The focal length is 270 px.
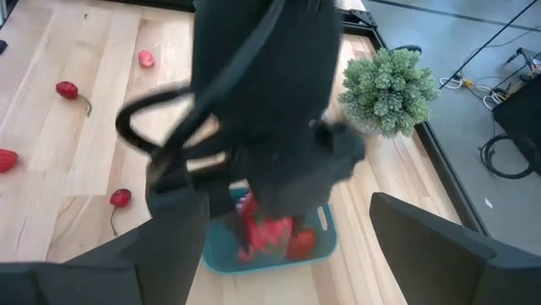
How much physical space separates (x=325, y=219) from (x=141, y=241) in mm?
291

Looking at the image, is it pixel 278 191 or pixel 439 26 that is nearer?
pixel 278 191

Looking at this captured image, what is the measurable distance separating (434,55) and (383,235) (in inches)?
113.22

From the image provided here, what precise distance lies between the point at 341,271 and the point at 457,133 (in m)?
2.004

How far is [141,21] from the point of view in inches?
20.47

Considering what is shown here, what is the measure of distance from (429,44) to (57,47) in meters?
2.902

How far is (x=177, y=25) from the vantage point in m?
0.536

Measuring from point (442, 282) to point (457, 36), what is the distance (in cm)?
346.8

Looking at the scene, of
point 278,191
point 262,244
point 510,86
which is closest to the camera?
point 278,191

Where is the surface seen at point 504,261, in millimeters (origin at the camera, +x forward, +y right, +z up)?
(57, 50, -23)

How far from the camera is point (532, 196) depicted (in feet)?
5.638

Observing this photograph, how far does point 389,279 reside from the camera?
0.363m

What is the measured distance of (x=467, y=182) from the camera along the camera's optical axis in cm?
166.7

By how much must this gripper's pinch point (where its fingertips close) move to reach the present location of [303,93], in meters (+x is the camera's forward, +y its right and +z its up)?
(0.014, 0.005, 0.046)

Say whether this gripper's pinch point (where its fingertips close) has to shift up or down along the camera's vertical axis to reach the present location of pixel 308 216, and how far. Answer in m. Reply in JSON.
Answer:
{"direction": "down", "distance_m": 0.060}

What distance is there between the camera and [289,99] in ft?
0.406

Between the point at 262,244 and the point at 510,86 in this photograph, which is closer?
the point at 262,244

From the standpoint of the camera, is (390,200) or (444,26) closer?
(390,200)

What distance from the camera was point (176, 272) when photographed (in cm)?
7.6

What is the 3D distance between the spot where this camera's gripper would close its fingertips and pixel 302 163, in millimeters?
58

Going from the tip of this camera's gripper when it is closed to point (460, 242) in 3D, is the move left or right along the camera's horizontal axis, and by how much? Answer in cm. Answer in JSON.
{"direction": "right", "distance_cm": 3.6}

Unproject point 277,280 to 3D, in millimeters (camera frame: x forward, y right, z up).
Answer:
(328, 11, -152)

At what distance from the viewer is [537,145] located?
5.871 ft

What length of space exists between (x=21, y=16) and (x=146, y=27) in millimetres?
195

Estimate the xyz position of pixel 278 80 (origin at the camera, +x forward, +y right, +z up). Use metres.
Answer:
(0.118, 0.004, 0.031)

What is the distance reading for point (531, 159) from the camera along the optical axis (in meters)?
1.826

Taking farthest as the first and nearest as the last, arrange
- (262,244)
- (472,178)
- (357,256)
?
(472,178), (357,256), (262,244)
